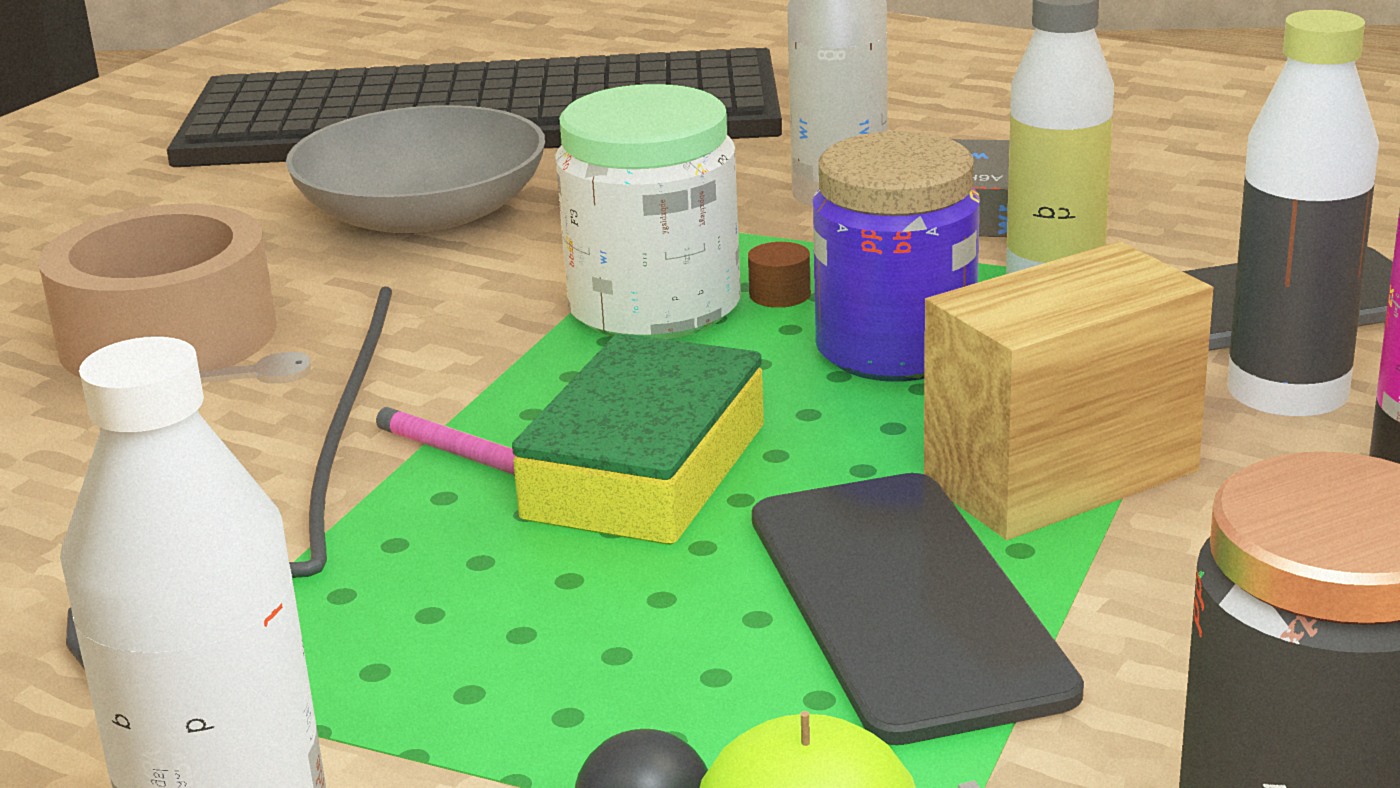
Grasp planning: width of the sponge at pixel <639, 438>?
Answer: A grasp on the sponge at pixel <639, 438> requires a jaw opening of about 3.6 in.
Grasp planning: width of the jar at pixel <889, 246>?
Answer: A grasp on the jar at pixel <889, 246> requires a jaw opening of about 2.8 in.
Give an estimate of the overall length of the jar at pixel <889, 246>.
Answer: Measured end to end, the jar at pixel <889, 246> is approximately 4.4 in.
